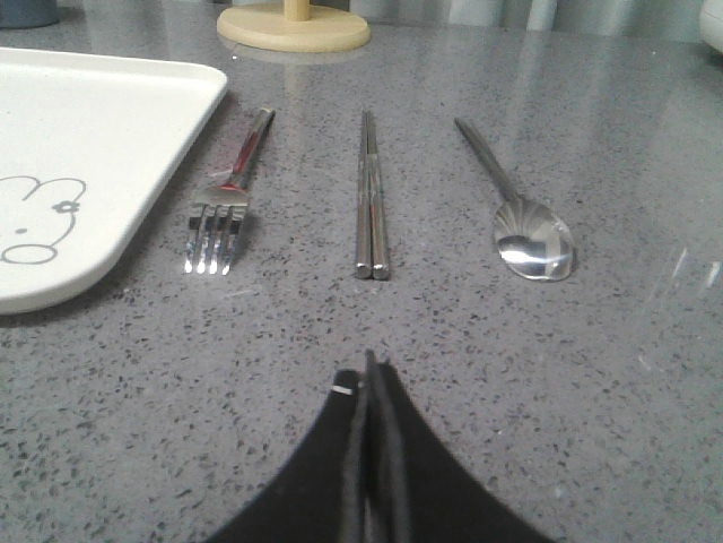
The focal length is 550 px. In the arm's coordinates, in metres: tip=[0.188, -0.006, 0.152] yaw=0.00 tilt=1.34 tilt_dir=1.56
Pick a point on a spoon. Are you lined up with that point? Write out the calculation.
Spoon: pixel (533, 240)
Spot straight below the gripper: (368, 539)
Gap right in the image ≈ 0.079 m
Gap up in the image ≈ 0.144 m
Image right, in the arm's axes = (cos(yaw), sin(yaw)) = (cos(0.00), sin(0.00)) = (1.000, 0.000)
Image up, in the arm's axes = (-sin(yaw), cos(yaw)) = (0.000, 1.000)
Move = gap right * image right + gap up * image up = 0.079 * (1.000, 0.000) + 0.144 * (0.000, 1.000) = (0.079, 0.144) m
Goal = tip + move = (0.188, -0.006) + (0.079, 0.144) = (0.267, 0.138) m
Distance to move = sqrt(0.079^2 + 0.144^2) = 0.164 m
Lined up (within 0.02 m)? 0.164 >= 0.02, so no
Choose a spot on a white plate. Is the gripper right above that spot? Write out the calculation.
White plate: pixel (98, 129)
Spot straight below the gripper: (368, 539)
Gap right in the image ≈ -0.153 m
Gap up in the image ≈ 0.233 m
Image right, in the arm's axes = (cos(yaw), sin(yaw)) = (cos(0.00), sin(0.00)) = (1.000, 0.000)
Image up, in the arm's axes = (-sin(yaw), cos(yaw)) = (0.000, 1.000)
Move = gap right * image right + gap up * image up = -0.153 * (1.000, 0.000) + 0.233 * (0.000, 1.000) = (-0.153, 0.233) m
Goal = tip + move = (0.188, -0.006) + (-0.153, 0.233) = (0.035, 0.227) m
Distance to move = sqrt((-0.153)^2 + 0.233^2) = 0.279 m
Lined up (within 0.02 m)? 0.279 >= 0.02, so no
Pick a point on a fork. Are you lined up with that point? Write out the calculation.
Fork: pixel (221, 204)
Spot straight below the gripper: (368, 539)
Gap right in the image ≈ -0.063 m
Gap up in the image ≈ 0.138 m
Image right, in the arm's axes = (cos(yaw), sin(yaw)) = (cos(0.00), sin(0.00)) = (1.000, 0.000)
Image up, in the arm's axes = (-sin(yaw), cos(yaw)) = (0.000, 1.000)
Move = gap right * image right + gap up * image up = -0.063 * (1.000, 0.000) + 0.138 * (0.000, 1.000) = (-0.063, 0.138) m
Goal = tip + move = (0.188, -0.006) + (-0.063, 0.138) = (0.125, 0.132) m
Distance to move = sqrt((-0.063)^2 + 0.138^2) = 0.152 m
Lined up (within 0.02 m)? 0.152 >= 0.02, so no
